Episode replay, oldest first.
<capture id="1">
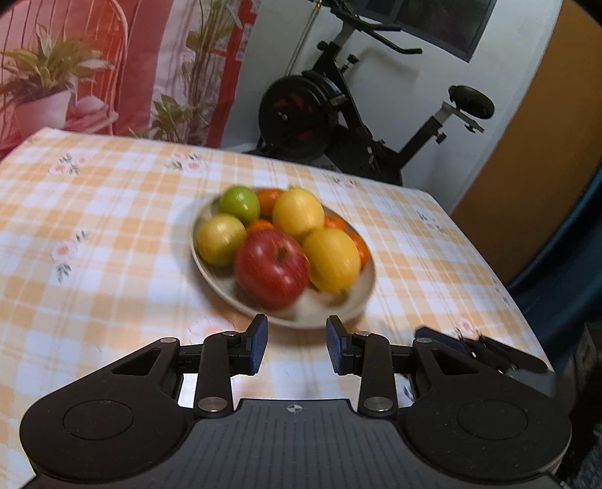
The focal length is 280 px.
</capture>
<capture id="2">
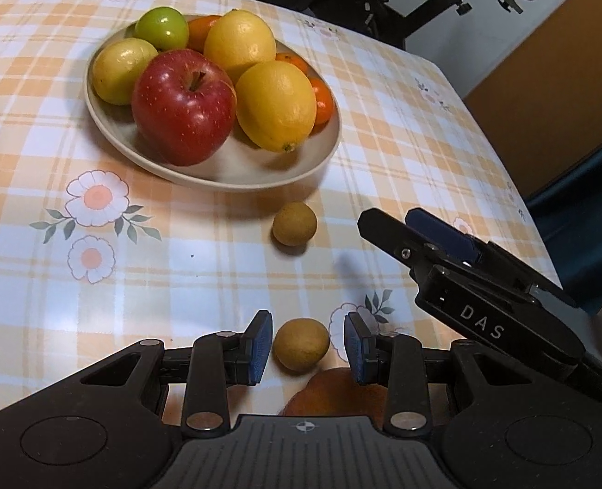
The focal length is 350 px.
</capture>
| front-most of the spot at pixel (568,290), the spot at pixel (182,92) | The spot at pixel (182,92) |
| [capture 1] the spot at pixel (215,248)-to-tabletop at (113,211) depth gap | 3.6 cm |
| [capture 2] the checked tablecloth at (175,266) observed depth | 17.6 cm |
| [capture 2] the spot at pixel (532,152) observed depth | 69.4 cm |
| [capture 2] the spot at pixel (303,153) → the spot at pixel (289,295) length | 10.7 cm |
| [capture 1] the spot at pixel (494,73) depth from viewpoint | 85.5 cm |
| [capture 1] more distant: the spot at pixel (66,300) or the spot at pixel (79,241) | The spot at pixel (79,241) |
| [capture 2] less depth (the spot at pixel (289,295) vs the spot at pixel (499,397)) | The spot at pixel (499,397) |
